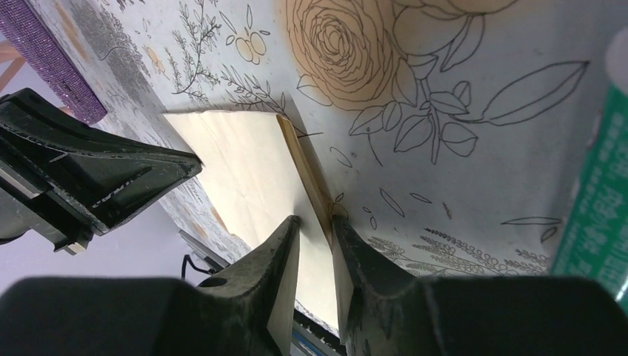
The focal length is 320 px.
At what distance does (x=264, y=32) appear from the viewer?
0.106 metres

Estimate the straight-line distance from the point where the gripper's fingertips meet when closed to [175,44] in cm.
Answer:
11.2

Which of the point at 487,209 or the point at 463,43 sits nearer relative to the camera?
the point at 463,43

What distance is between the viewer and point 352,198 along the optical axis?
0.428 feet

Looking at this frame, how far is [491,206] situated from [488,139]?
2.0 centimetres

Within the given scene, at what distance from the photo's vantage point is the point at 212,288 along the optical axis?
69mm

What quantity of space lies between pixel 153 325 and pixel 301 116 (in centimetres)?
9.8

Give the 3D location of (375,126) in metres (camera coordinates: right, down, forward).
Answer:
(0.017, -0.017, 0.096)

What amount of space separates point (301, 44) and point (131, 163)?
0.617ft

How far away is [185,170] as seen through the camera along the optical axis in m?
0.248

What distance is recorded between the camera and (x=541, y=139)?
0.065 metres

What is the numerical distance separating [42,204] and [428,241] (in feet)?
0.777

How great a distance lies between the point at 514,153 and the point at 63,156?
249mm

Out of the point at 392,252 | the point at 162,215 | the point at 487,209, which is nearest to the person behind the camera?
the point at 487,209

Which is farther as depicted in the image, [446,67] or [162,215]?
[162,215]

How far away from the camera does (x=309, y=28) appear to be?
0.299 feet

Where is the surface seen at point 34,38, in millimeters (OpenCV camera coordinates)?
(-333, -168, 374)

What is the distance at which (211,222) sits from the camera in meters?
0.401

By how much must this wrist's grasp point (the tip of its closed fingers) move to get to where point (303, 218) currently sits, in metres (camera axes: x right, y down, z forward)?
(-0.007, 0.002, 0.026)

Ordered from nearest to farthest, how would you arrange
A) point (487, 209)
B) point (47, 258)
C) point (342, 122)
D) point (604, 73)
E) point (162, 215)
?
point (604, 73)
point (487, 209)
point (342, 122)
point (47, 258)
point (162, 215)

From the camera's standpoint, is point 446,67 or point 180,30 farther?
point 180,30

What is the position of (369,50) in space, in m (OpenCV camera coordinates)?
(0.013, -0.034, 0.081)

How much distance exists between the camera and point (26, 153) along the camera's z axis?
19.2 centimetres

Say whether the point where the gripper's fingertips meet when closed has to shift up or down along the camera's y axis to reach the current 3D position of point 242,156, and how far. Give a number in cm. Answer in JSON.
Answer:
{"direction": "up", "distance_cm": 3.3}

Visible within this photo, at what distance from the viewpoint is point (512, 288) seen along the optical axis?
33mm

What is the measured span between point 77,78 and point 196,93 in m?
0.353

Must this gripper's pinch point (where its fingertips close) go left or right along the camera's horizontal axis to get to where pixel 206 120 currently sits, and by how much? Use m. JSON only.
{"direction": "left", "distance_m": 0.065}
